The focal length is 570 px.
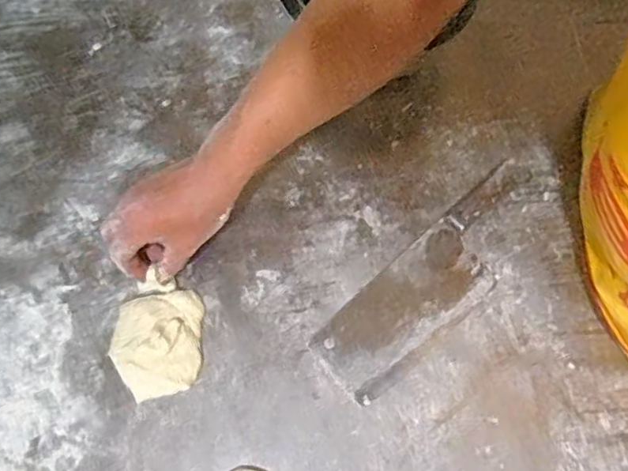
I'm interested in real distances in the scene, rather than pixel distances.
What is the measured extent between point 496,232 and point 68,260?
15.93 inches

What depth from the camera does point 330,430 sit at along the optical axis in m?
0.477

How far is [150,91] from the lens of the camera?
60.5 cm

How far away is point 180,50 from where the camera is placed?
0.625 meters

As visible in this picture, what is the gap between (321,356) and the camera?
500 mm

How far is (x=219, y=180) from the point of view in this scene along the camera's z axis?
1.486 feet

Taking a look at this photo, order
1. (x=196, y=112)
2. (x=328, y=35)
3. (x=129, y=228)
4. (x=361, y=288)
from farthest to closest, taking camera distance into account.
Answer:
(x=196, y=112) > (x=361, y=288) > (x=129, y=228) > (x=328, y=35)

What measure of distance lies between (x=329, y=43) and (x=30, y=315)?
35.1cm

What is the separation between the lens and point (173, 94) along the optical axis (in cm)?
60.3

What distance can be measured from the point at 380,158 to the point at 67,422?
376mm

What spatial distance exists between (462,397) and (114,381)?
11.74 inches

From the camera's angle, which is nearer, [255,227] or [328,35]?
[328,35]

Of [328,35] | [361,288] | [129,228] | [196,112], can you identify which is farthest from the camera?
[196,112]

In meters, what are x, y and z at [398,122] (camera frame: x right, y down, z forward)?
(0.088, -0.117, 0.593)

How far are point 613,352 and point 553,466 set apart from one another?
0.385ft

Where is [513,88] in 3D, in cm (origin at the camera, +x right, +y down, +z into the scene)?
(21.4, -15.7, 61.1)

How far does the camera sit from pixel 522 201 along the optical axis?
56.2cm

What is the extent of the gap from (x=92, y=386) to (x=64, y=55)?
0.362 metres

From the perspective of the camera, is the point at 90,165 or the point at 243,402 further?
the point at 90,165

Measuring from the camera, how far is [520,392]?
49.4cm

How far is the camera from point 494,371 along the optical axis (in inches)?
19.64

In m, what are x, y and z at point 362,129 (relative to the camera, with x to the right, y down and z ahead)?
(0.051, -0.110, 0.589)

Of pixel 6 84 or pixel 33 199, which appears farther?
pixel 6 84
